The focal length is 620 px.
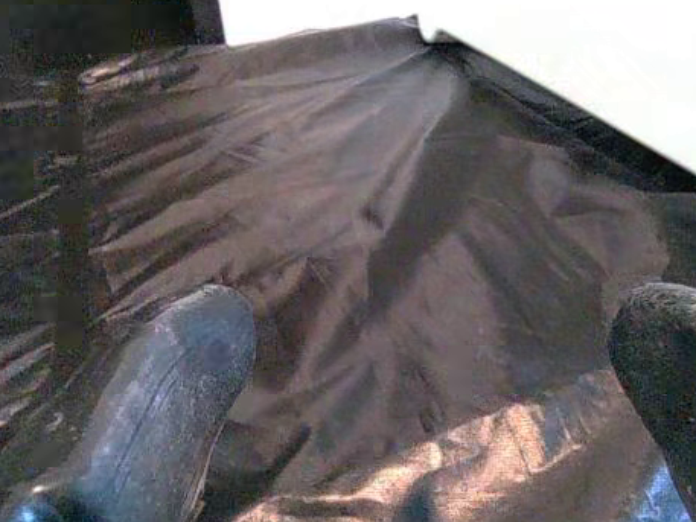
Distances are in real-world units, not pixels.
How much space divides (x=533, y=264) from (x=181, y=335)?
25.9cm

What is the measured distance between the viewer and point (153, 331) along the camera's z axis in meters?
0.078

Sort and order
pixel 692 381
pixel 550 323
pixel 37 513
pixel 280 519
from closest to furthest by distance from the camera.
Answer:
1. pixel 37 513
2. pixel 692 381
3. pixel 280 519
4. pixel 550 323

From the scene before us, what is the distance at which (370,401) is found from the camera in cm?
23.8

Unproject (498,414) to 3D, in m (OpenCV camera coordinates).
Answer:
(0.058, 0.059, 0.234)

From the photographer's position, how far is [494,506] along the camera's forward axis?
0.673ft

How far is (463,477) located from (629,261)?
0.569 ft

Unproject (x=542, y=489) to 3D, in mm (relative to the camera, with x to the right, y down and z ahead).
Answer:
(68, 80, 210)

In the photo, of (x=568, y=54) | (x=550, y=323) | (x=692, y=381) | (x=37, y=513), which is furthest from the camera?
(x=568, y=54)

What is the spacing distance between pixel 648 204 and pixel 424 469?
23.8 cm

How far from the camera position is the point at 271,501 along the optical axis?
0.665 feet

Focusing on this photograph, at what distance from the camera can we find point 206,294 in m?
0.092

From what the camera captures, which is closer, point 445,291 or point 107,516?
point 107,516

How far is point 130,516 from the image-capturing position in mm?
65

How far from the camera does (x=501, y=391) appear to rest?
243 mm

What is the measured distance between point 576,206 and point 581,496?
194 mm

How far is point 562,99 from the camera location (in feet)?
1.484

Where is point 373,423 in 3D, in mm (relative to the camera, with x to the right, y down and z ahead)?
(10, 61, 229)

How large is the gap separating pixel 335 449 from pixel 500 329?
0.096 meters

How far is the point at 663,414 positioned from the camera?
0.284 feet

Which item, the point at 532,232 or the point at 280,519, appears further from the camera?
the point at 532,232

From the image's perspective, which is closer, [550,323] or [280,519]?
[280,519]
